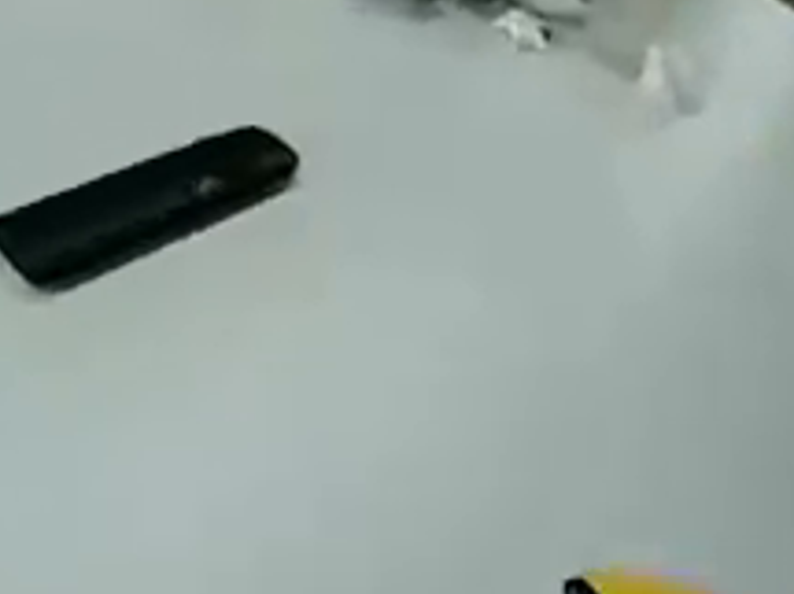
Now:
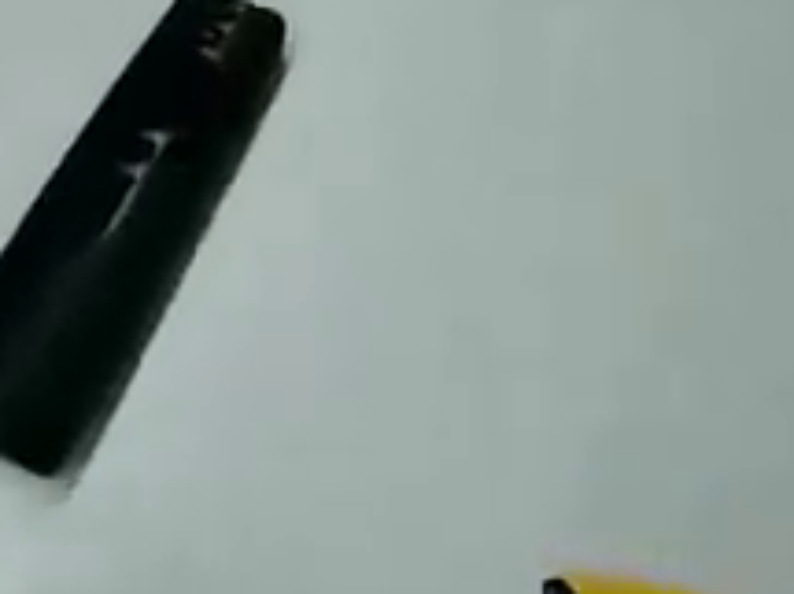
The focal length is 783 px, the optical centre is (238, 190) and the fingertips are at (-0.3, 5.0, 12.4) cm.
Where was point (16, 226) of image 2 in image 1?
[112, 171]
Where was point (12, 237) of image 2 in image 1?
[106, 175]
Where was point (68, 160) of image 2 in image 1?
[158, 159]
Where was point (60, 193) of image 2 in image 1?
[144, 171]
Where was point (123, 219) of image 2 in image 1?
[174, 206]
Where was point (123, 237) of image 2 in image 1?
[167, 213]
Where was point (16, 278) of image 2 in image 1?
[95, 197]
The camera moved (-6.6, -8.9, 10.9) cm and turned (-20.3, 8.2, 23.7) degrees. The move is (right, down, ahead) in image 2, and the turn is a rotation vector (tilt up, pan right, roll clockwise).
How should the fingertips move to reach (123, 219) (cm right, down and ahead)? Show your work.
In image 1: (174, 206)
Lens distortion: small
Without the rotation = (174, 206) rotated by (20.3, -8.2, -23.7) degrees = (8, -25)
Shift in y = -25 - 219 = -244 px
Pixels from centre = -25 - 190 = -215 px
Depth = (focal length * move down - pixels from centre * move ahead) / shift = (783 * (-8.9) - (-215) * 10.9) / (-244) = (-6968.7 - (-2343.5)) / (-244) = -4625.2 / (-244) = 19.0 cm
Right of the camera = (x - centre x) * depth / focal length = (123 - 238) * 19.0 / 783 = -2.8 cm
Down from the camera = (y - centre y) * depth / focal length = (219 - 190) * 19.0 / 783 = 0.7 cm
Offset = (right, down, depth) - fingertips = (-2.8, 0.7, 19.0) - (-0.3, 5.0, 12.4) = (-2.5, -4.3, 6.6) cm
Between the fingers? no
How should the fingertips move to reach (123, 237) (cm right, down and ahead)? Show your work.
In image 1: (167, 213)
Lens distortion: small
Without the rotation = (167, 213) rotated by (20.3, -8.2, -23.7) degrees = (5, -15)
Shift in y = -15 - 237 = -252 px
Pixels from centre = -15 - 190 = -205 px
Depth = (focal length * move down - pixels from centre * move ahead) / shift = (783 * (-8.9) - (-205) * 10.9) / (-252) = (-6968.7 - (-2234.5)) / (-252) = -4734.2 / (-252) = 18.8 cm
Right of the camera = (x - centre x) * depth / focal length = (123 - 238) * 18.8 / 783 = -2.8 cm
Down from the camera = (y - centre y) * depth / focal length = (237 - 190) * 18.8 / 783 = 1.1 cm
Offset = (right, down, depth) - fingertips = (-2.8, 1.1, 18.8) - (-0.3, 5.0, 12.4) = (-2.5, -3.9, 6.4) cm
Between the fingers? no
